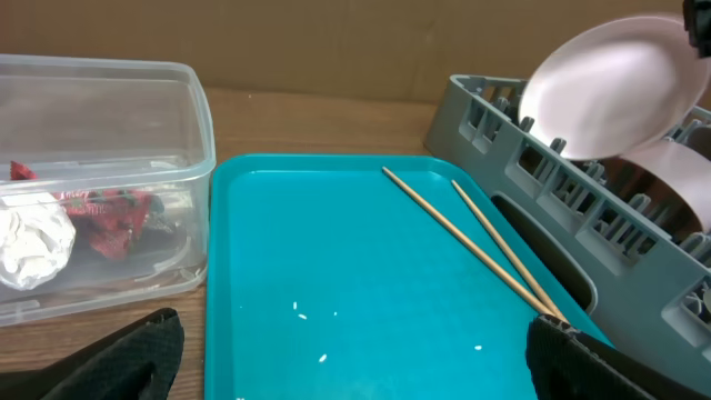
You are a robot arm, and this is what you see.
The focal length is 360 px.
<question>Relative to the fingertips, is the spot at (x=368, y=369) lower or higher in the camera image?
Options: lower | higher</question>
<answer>lower</answer>
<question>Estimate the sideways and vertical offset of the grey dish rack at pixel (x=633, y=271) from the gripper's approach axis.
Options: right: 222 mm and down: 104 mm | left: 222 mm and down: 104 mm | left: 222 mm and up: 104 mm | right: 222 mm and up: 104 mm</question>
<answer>right: 222 mm and down: 104 mm</answer>
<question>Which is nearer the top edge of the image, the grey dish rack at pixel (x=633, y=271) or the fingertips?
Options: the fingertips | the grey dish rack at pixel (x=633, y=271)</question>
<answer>the grey dish rack at pixel (x=633, y=271)</answer>
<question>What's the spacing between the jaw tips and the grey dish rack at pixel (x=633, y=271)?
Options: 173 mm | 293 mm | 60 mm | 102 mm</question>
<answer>293 mm</answer>
